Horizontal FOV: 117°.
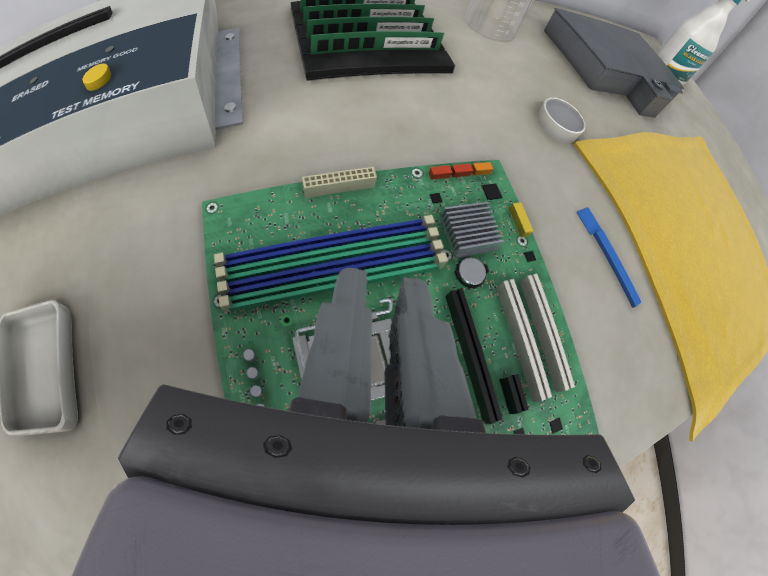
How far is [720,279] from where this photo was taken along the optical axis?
31.5cm

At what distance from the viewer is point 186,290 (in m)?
0.23

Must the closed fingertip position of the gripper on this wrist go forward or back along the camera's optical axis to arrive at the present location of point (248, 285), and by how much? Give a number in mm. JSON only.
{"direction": "forward", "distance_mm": 79}

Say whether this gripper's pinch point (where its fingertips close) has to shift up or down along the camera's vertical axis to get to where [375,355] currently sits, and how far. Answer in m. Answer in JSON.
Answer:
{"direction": "down", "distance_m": 0.035}

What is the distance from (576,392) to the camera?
244 mm

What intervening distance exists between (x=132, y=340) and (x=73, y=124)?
0.534 feet

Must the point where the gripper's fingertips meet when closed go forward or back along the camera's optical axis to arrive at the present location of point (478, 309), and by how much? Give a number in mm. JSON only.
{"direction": "forward", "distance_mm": 100}

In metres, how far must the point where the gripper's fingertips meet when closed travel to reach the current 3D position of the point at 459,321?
0.10

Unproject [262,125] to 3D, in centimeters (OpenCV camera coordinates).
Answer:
(-10.1, -13.5, 28.3)

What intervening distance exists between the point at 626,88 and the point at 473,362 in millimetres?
442

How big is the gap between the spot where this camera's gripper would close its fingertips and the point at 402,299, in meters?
0.02

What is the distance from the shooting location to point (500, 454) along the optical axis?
0.06 meters

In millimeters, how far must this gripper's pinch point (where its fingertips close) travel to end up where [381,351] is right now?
82

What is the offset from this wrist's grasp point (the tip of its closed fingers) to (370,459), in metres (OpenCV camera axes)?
(0.000, 0.022, -0.095)

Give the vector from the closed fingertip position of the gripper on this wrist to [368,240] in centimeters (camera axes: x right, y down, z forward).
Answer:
(-0.8, -3.9, 10.1)

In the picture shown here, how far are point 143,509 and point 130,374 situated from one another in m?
0.21

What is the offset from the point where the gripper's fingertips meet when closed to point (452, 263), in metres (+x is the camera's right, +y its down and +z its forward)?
(0.050, -0.024, 0.108)

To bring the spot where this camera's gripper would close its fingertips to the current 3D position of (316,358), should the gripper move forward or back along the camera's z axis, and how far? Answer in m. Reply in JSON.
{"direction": "back", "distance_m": 0.060}

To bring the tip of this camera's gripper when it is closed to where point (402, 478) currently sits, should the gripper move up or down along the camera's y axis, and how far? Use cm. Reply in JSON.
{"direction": "down", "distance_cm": 2.5}

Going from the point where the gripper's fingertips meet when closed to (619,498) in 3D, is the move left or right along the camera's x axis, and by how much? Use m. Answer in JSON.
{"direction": "right", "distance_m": 0.048}
